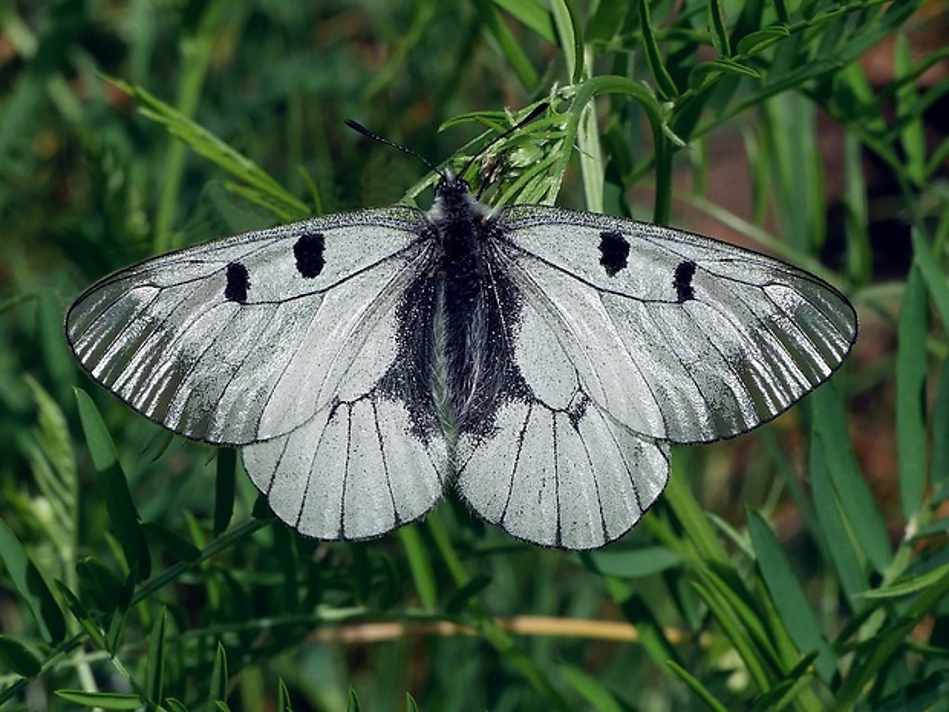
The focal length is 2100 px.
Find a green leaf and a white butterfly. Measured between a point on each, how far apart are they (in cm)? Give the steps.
Green leaf: at (913, 397), depth ≈ 17.3 cm
White butterfly: at (464, 360), depth ≈ 17.0 cm
Gap across the image ≈ 3.7 cm
Depth gap = 17.3 − 17.0 = 0.3 cm
Straight-line distance = √(gap across the image² + depth gap²) = √(3.7² + 0.3²) = 3.7 cm
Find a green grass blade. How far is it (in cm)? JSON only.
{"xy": [114, 487], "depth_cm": 16.1}
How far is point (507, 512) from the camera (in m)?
0.16
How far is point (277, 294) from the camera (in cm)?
16.2
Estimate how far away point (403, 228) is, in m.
0.17
